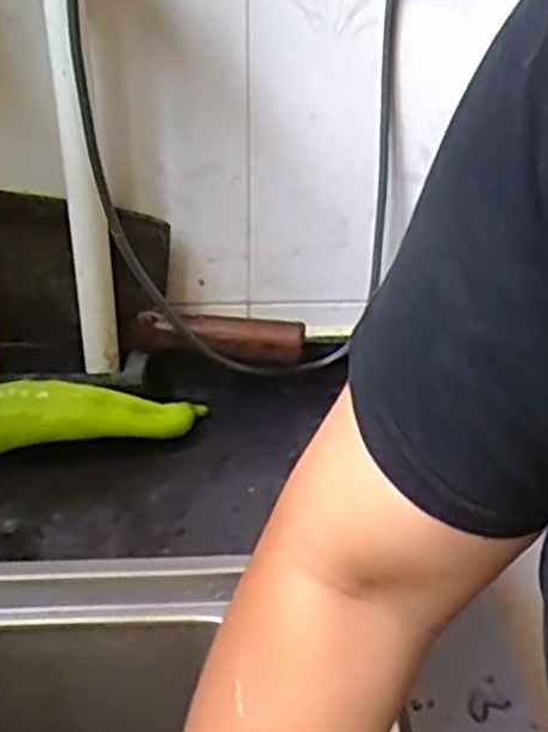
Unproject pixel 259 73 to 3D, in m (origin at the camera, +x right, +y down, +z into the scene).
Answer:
(-0.010, -0.200, 0.580)

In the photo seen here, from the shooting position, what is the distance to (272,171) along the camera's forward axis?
61.4cm

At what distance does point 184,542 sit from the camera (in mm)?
532

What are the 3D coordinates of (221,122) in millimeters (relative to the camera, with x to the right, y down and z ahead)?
(-37, -170, 594)

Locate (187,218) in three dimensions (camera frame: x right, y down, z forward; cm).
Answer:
(-6.4, -10.9, 63.3)

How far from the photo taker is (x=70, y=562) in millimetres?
512

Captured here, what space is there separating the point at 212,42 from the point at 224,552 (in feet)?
1.075

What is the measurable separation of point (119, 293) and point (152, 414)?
0.302 feet

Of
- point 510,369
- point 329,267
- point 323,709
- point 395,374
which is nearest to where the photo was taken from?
point 510,369

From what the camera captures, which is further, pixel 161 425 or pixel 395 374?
pixel 161 425

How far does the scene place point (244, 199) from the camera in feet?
2.057

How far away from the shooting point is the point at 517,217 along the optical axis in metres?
0.246

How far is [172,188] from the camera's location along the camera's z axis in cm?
61.4

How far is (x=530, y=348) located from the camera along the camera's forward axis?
0.253 meters

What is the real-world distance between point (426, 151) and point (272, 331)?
17.0 cm

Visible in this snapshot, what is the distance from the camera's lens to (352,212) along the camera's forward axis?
2.048 ft

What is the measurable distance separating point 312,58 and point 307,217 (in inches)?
4.44

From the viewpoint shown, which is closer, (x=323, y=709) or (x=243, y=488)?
(x=323, y=709)

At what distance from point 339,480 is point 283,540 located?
38 mm

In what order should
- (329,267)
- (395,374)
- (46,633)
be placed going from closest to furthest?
(395,374) → (46,633) → (329,267)

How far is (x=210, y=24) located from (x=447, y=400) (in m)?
0.370

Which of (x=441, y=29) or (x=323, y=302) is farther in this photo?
(x=323, y=302)

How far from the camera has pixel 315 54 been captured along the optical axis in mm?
575
